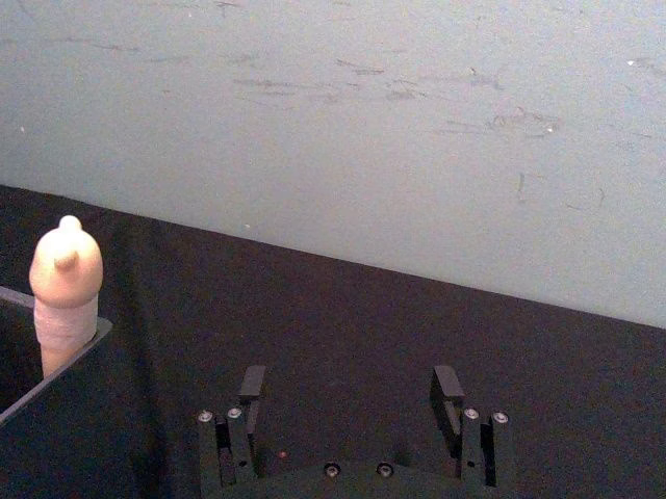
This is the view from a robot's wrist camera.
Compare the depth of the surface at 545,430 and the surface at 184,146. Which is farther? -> The surface at 184,146.
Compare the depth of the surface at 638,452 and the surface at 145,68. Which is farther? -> The surface at 145,68.
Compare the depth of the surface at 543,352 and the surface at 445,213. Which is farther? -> The surface at 445,213.
